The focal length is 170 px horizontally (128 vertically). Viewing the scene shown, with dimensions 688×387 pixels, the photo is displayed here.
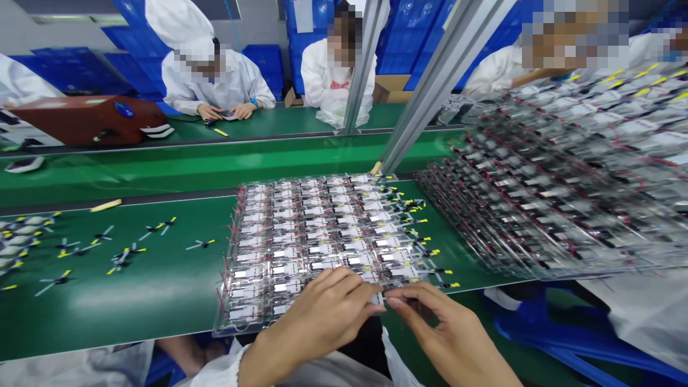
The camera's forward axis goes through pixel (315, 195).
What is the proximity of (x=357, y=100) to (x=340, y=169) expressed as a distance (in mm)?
399

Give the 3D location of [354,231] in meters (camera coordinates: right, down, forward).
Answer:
(0.070, 0.086, 0.306)

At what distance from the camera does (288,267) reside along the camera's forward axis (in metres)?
0.262

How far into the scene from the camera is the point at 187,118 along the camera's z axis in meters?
0.785

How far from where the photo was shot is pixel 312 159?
117.8cm

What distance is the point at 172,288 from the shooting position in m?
0.327

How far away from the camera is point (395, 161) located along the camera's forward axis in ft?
1.381

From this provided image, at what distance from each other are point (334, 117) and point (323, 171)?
14.11 inches

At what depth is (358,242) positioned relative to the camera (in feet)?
0.955

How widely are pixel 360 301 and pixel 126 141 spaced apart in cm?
92.9

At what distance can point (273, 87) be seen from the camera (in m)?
2.730

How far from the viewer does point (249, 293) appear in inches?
9.51

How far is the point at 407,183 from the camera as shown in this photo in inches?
19.59

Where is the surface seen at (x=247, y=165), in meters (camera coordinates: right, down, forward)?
(-0.408, -0.250, 1.023)

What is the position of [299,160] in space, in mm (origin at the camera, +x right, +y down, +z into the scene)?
(-106, -322, 1160)
